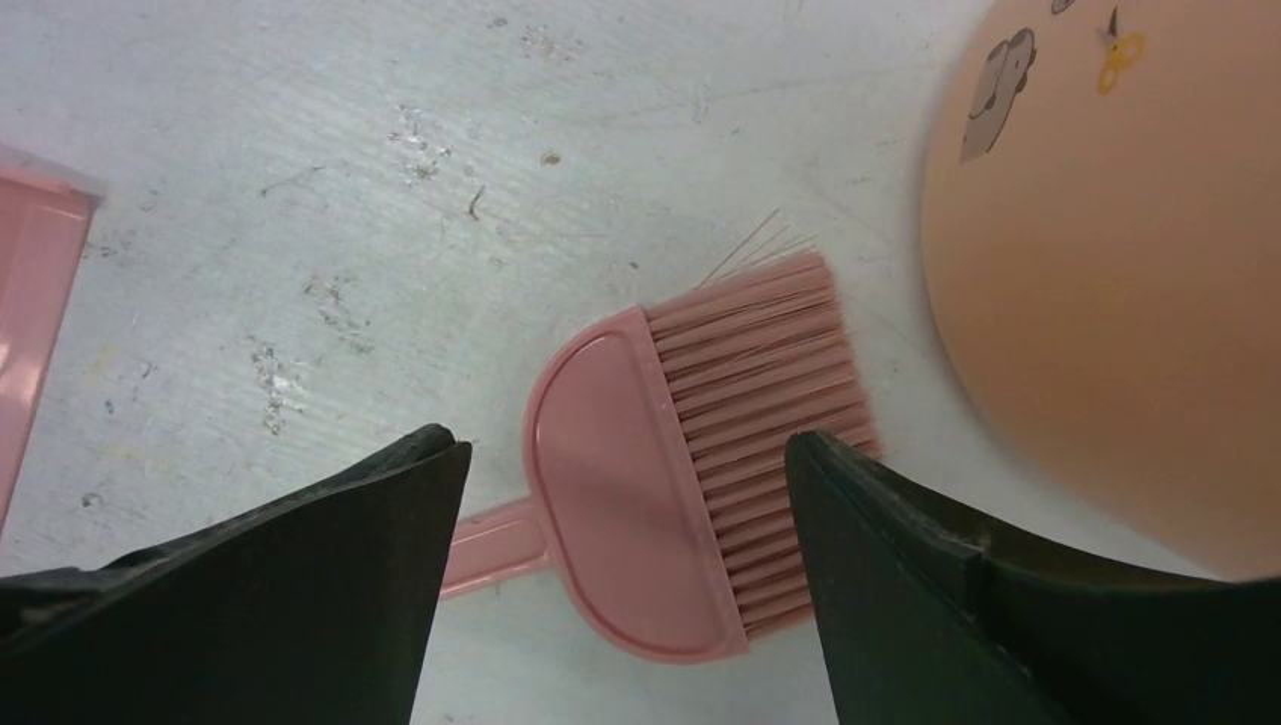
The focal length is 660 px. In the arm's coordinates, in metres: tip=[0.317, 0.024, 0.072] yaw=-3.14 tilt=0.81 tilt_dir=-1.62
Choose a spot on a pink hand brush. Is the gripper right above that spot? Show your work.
Pink hand brush: pixel (674, 399)
Going straight down, the gripper lands at: (613, 403)
Gap right in the picture ≈ 0.020 m
Gap up in the picture ≈ 0.000 m
Picture right, in the arm's axes = (cos(yaw), sin(yaw)) = (cos(-3.14), sin(-3.14)) = (-1.000, -0.002)
Picture up, in the arm's axes = (-sin(yaw), cos(yaw)) = (0.002, -1.000)
Move = gap right · picture right + gap up · picture up = 0.020 · (-1.000, -0.002) + 0.000 · (0.002, -1.000) = (-0.020, 0.000) m
New position = tip + move = (0.317, 0.024) + (-0.020, 0.000) = (0.297, 0.024) m
Length of the move = √((-0.020)² + 0.000²) = 0.02000 m
Lined up (within 0.02 m)? 0.02000 ≥ 0.02, so no
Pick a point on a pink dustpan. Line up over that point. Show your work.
Pink dustpan: pixel (41, 207)
Going straight down, the gripper lands at: (613, 403)
Gap right in the picture ≈ -0.178 m
Gap up in the picture ≈ 0.061 m
Picture right, in the arm's axes = (cos(yaw), sin(yaw)) = (cos(-3.14), sin(-3.14)) = (-1.000, -0.002)
Picture up, in the arm's axes = (-sin(yaw), cos(yaw)) = (0.002, -1.000)
Move = gap right · picture right + gap up · picture up = -0.178 · (-1.000, -0.002) + 0.061 · (0.002, -1.000) = (0.178, -0.061) m
New position = tip + move = (0.317, 0.024) + (0.178, -0.061) = (0.495, -0.037) m
Length of the move = √(0.178² + (-0.061)²) = 0.188 m
Lined up to begin with (within 0.02 m)? 0.188 ≥ 0.02, so no
